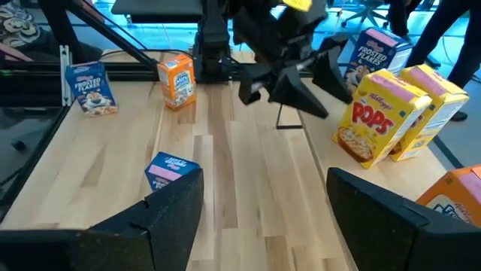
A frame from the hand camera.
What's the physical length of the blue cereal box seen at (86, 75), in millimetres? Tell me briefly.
It measures roughly 129 mm.
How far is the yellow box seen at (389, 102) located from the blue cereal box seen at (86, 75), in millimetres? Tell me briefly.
It's about 581 mm.
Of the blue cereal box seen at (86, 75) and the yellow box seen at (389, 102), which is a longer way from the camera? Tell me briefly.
The blue cereal box, I'd say.
